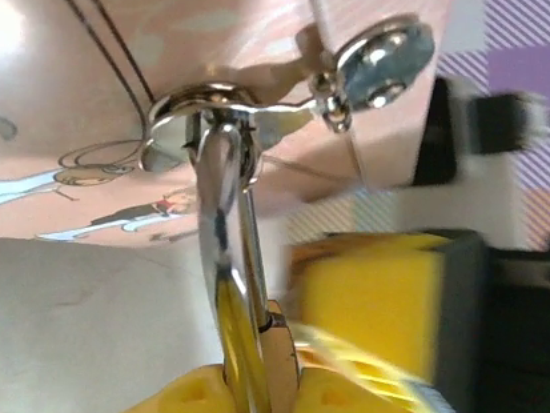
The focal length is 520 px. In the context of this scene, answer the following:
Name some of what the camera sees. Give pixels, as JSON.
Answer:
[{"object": "padlock", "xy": [223, 223]}]

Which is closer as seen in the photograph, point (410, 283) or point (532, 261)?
point (410, 283)

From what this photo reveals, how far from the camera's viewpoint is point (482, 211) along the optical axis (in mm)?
200

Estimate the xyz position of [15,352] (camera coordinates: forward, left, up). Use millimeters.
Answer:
(171, 87, -49)

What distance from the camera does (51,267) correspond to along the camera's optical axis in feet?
0.630

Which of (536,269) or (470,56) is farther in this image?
(470,56)

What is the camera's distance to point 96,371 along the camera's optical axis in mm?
219

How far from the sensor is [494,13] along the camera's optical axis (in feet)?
2.138

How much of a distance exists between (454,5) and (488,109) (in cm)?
53.5

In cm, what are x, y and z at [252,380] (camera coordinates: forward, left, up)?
(7.5, 0.3, -2.5)

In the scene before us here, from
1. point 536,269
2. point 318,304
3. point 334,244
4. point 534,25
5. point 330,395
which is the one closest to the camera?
point 330,395

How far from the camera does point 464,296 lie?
15.3cm

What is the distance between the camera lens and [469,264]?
0.157m

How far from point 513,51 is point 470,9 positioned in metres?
0.074

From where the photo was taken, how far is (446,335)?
0.465ft

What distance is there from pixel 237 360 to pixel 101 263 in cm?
17.0

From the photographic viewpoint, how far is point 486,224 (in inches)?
7.84

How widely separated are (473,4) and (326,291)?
636 millimetres
